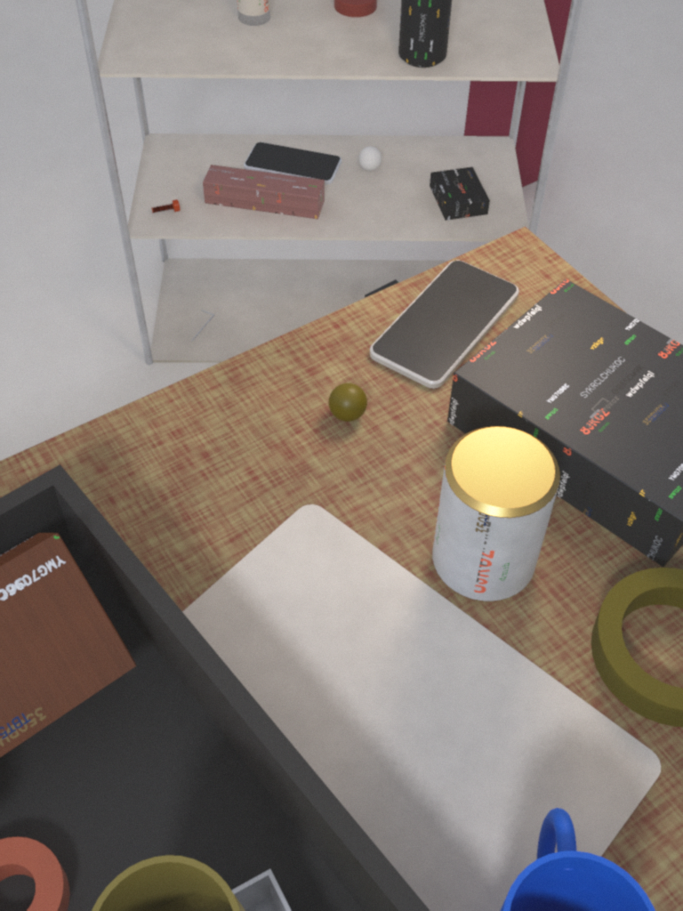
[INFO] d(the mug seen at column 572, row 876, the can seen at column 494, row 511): 21.5 cm
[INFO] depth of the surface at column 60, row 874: 59.7 cm
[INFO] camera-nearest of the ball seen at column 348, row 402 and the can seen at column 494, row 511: the can
